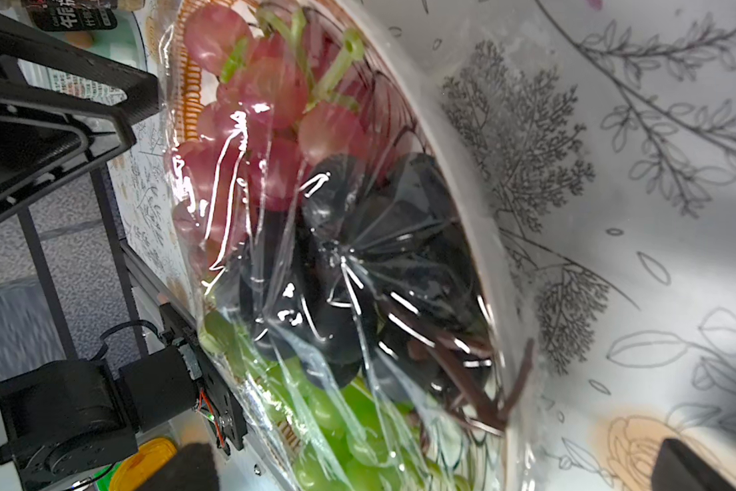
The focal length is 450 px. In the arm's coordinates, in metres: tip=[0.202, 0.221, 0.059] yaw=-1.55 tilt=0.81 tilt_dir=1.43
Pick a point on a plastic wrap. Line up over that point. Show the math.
Plastic wrap: pixel (369, 334)
Spot straight below the gripper: (558, 355)
Offset right in the picture ≈ -0.026 m
Offset up in the picture ≈ 0.016 m
Picture right, in the arm's axes = (cos(yaw), sin(yaw)) = (cos(-1.55), sin(-1.55)) = (0.021, -1.000)
Picture up, in the arm's axes = (-sin(yaw), cos(yaw)) = (1.000, 0.021)
Move = offset right × picture right + offset up × picture up = -0.026 × (0.021, -1.000) + 0.016 × (1.000, 0.021) = (0.015, 0.026) m
Goal = tip + move = (0.202, 0.221) + (0.015, 0.026) = (0.217, 0.247) m
Length of the move = √(0.015² + 0.026²) = 0.030 m
Lined up to begin with (within 0.02 m)? 0.030 ≥ 0.02, so no
